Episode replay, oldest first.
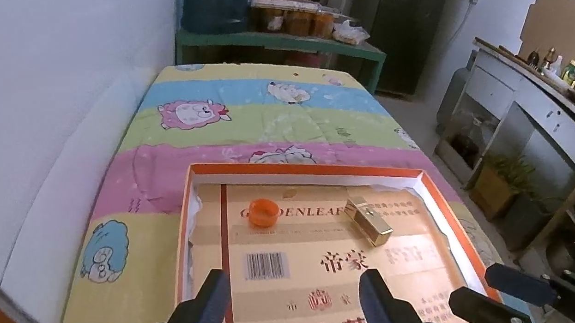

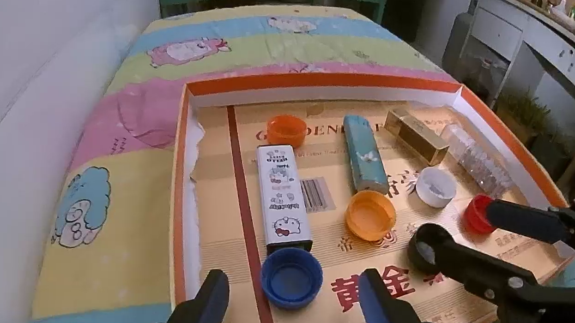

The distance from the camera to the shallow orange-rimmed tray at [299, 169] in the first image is 321 mm.
